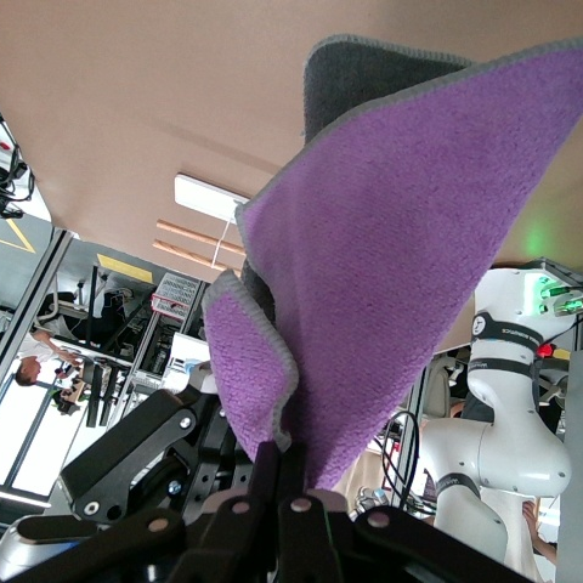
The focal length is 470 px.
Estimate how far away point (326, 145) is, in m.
0.181
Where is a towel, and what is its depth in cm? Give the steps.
Location: (373, 236)
Edges: (301, 150), (485, 270)
Size in pixels = sqrt((485 - 301)^2 + (270 - 150)^2) = 220 px
True size ≈ 8.4 cm
Distance = focal length * true size / size in pixels = 470 * 8.4 / 220 = 17.9 cm
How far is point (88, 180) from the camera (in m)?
1.026
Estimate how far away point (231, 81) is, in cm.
63.9
